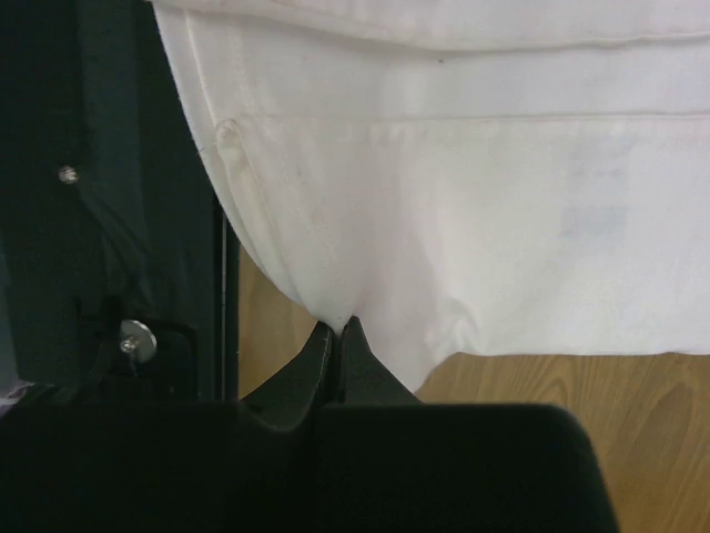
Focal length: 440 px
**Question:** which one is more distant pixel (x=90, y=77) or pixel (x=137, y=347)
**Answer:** pixel (x=137, y=347)

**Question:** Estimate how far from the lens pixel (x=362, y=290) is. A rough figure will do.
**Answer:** 171 mm

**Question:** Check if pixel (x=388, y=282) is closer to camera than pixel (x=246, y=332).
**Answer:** yes

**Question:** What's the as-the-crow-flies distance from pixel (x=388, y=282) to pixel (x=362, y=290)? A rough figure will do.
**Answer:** 14 mm

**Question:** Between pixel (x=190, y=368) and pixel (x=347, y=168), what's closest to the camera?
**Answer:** pixel (x=347, y=168)

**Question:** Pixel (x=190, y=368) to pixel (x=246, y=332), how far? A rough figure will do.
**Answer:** 42 mm

